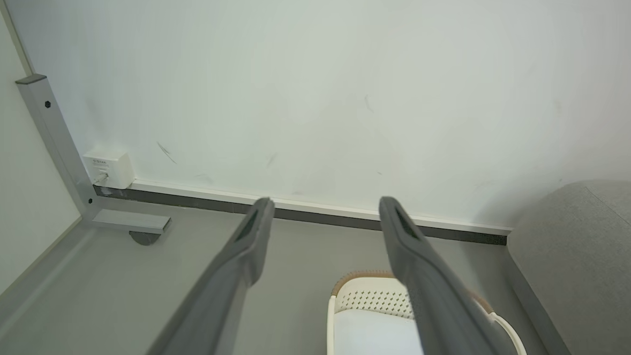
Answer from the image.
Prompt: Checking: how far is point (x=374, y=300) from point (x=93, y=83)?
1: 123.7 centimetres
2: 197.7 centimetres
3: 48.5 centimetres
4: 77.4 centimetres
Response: 4: 77.4 centimetres

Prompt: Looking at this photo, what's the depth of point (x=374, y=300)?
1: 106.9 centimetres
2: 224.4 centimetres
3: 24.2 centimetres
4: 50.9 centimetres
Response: 4: 50.9 centimetres

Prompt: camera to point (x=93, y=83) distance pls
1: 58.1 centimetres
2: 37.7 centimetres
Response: 1: 58.1 centimetres

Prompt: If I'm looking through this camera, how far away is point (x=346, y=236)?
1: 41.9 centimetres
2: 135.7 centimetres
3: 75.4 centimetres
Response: 3: 75.4 centimetres

